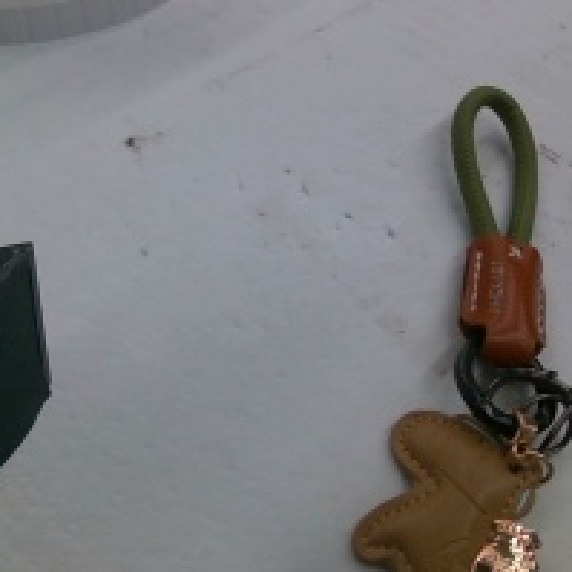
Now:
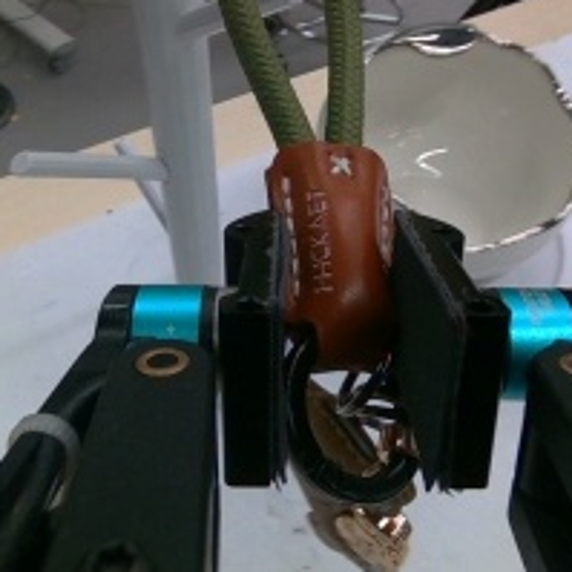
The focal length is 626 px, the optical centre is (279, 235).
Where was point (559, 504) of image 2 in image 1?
on the gripper
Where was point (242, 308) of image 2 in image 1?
on the gripper
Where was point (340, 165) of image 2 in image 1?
moved
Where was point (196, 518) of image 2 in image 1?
on the gripper
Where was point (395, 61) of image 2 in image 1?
out of view
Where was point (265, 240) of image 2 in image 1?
on the gripper
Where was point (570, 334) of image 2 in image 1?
on the gripper
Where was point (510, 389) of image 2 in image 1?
on the gripper
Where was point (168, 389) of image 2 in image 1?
on the gripper
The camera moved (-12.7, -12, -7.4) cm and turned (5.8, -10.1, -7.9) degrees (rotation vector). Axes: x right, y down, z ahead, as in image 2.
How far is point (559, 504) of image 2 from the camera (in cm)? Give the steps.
Match in image 1: it moves with the camera, so can't triangulate
Estimated depth ≈ 6.9 cm
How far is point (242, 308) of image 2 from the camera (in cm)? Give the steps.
Match in image 1: it moves with the camera, so can't triangulate
Estimated depth ≈ 7.6 cm
